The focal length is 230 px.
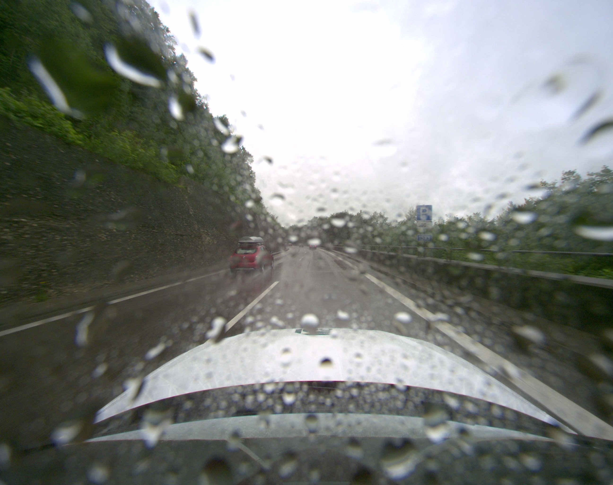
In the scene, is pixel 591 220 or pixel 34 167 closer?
pixel 34 167

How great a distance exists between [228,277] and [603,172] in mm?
25839

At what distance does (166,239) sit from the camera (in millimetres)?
11744

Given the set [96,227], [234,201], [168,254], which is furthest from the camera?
[234,201]

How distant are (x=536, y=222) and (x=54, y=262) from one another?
1121 inches

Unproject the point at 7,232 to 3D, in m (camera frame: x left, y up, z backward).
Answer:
(7.55, 0.20, -5.72)

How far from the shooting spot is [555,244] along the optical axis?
55.3 ft

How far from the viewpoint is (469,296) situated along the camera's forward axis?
5.43m

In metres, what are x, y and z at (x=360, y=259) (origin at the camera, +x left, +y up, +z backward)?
(-3.88, -1.41, -18.05)

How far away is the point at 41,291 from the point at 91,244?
212 centimetres

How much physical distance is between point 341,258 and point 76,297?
1861 centimetres

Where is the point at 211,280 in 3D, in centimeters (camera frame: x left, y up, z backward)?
(420, -166, -966)

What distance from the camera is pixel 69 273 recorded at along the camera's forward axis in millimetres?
6827

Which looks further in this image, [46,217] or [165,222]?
[165,222]

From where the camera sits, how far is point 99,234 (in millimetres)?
8106

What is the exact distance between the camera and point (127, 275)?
8.64 metres

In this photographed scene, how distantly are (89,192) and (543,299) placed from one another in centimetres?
1298

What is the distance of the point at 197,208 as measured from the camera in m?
16.3

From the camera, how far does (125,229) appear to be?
935cm

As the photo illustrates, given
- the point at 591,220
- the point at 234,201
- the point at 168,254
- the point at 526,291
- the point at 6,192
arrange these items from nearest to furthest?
the point at 526,291 → the point at 6,192 → the point at 168,254 → the point at 591,220 → the point at 234,201

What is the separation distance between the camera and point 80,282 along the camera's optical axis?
703 cm

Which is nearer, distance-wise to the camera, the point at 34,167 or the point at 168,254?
the point at 34,167

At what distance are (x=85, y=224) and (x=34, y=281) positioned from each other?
251 centimetres
